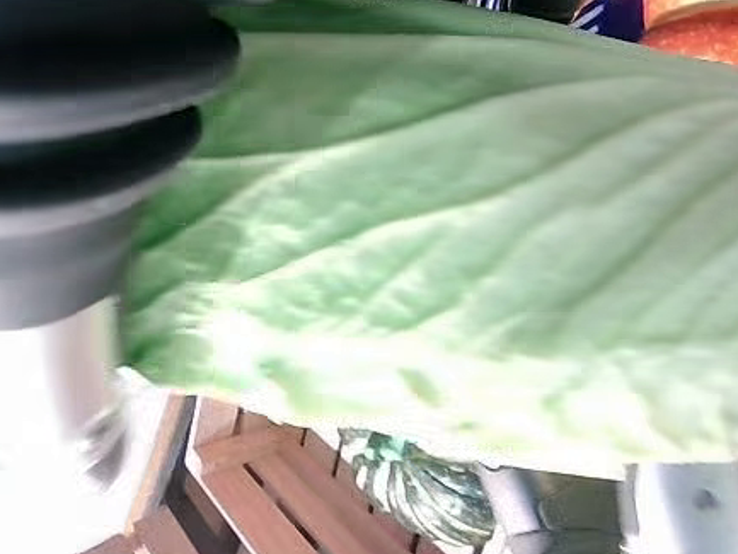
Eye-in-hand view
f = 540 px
Pixel x=706, y=444 lies at roughly 84 millimeters from the camera.
With pixel x=138, y=133 set to zero depth, pixel x=471, y=103 sits at 22 millimeters.
Looking through the camera, pixel x=205, y=181 is about 81 millimeters away.
Of the two, pixel x=399, y=483 and pixel x=578, y=333, the farther is pixel x=399, y=483.
The distance from pixel x=578, y=333 to pixel x=399, y=483 is 472 millimeters.
The 3D distance between pixel x=471, y=103 and pixel x=138, y=133 comes to 48 millimeters.
The camera is separated from pixel x=280, y=386 by 91 millimeters.
Going straight from pixel x=706, y=444 to pixel x=205, y=181 covers 87 millimeters.
